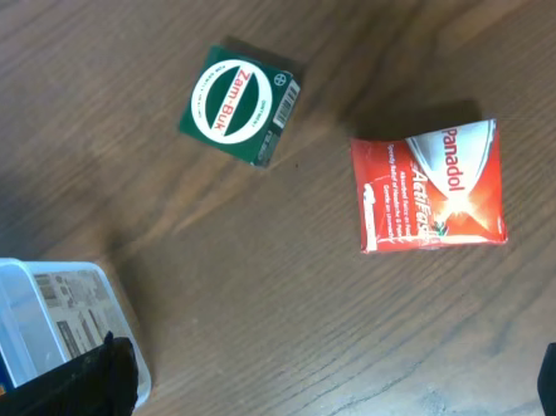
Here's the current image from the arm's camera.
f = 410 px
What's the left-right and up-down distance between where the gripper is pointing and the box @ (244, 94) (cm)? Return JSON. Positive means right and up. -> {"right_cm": -6.1, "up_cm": 3.8}
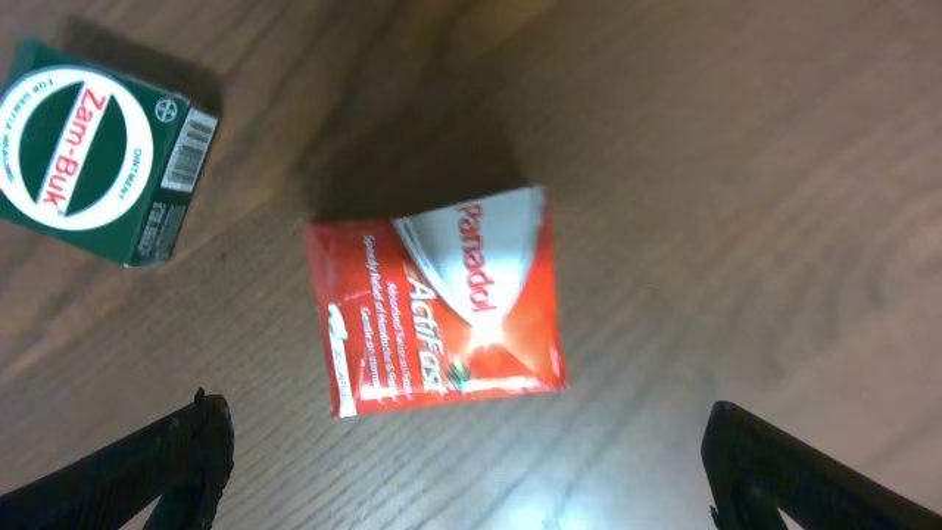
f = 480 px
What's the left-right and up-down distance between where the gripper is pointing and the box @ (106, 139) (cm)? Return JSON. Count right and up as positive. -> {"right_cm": -12.5, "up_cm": 4.2}
